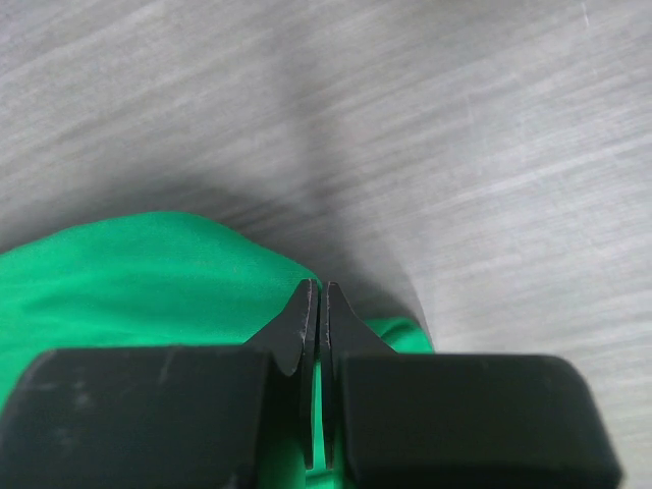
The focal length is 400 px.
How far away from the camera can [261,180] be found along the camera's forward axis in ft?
0.630

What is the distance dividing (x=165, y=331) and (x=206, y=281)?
38 mm

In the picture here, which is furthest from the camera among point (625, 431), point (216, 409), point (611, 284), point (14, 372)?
point (14, 372)

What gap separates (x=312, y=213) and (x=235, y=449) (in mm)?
164

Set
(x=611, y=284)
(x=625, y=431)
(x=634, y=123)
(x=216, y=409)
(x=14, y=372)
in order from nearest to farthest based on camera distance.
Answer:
(x=216, y=409)
(x=634, y=123)
(x=611, y=284)
(x=625, y=431)
(x=14, y=372)

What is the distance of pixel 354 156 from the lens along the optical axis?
18.2 cm

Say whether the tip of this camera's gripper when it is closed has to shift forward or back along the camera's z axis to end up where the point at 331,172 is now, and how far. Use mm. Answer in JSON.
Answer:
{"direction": "forward", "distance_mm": 37}

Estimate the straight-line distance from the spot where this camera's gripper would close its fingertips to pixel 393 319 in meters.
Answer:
0.070

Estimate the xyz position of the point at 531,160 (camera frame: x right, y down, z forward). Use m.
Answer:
(0.089, -0.036, 0.173)

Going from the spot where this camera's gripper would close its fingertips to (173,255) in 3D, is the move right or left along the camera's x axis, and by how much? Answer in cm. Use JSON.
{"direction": "left", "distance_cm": 7.2}

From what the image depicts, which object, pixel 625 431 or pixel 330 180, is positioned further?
pixel 625 431

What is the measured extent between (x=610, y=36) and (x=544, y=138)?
1.68 inches

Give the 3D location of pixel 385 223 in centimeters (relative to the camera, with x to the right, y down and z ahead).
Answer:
(2.8, -1.0, 19.1)

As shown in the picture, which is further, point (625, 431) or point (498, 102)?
point (625, 431)

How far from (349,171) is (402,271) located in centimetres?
5.6

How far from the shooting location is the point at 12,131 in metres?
0.201

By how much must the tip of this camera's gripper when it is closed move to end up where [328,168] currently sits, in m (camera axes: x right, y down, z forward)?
(0.003, -0.053, 0.036)

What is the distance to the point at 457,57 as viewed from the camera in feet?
0.536

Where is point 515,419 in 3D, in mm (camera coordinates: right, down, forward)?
(15, 14, 32)

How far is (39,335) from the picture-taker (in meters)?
0.229

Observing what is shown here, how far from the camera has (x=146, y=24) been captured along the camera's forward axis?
6.92 inches

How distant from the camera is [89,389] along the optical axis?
3.3 centimetres

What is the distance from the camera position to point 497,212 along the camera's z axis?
0.182 m

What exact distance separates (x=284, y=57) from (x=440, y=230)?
0.105m

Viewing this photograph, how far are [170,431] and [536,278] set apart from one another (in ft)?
0.637

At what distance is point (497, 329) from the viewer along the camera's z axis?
20.1 centimetres

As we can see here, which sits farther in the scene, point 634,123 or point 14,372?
point 14,372
